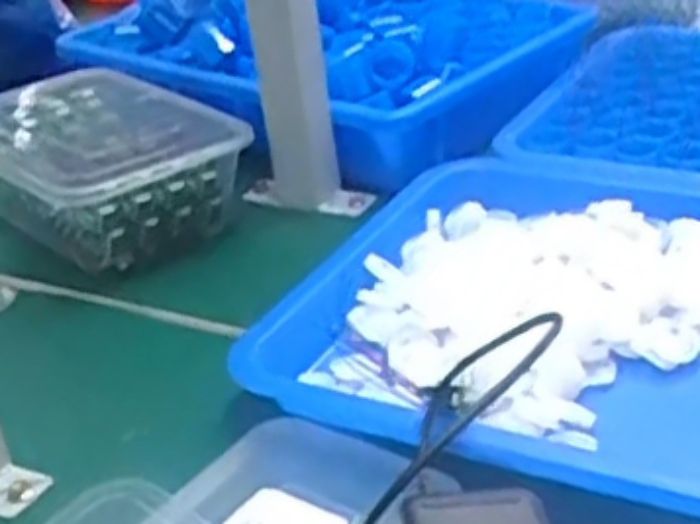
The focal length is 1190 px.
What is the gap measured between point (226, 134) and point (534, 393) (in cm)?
27.6

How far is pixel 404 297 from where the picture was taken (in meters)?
0.63

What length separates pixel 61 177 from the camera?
0.71 meters

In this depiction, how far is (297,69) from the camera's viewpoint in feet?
2.42

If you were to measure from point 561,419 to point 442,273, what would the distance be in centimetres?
13.0

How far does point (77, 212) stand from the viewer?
0.70 meters

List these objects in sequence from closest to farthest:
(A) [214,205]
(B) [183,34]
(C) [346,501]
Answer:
(C) [346,501] < (A) [214,205] < (B) [183,34]

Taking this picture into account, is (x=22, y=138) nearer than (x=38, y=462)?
No

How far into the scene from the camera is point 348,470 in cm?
53.7

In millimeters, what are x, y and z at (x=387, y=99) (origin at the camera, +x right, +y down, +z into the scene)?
(24, -105, 768)

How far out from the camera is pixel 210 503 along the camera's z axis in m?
0.55

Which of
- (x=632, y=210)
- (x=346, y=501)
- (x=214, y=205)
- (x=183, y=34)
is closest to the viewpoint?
(x=346, y=501)

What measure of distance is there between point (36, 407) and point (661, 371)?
313mm

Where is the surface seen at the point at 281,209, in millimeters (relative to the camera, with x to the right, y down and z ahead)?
(-45, -35, 796)

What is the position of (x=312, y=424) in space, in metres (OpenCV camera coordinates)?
(-0.017, 0.077, 0.558)

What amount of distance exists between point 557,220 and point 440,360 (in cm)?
13.3

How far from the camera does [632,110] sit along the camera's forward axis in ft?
2.53

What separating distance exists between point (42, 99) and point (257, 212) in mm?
175

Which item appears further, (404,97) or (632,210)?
(404,97)

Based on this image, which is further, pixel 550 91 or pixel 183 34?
pixel 183 34

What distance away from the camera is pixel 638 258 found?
0.63 m

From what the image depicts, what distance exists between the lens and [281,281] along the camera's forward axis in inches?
29.59

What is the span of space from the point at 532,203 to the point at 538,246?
7.1cm
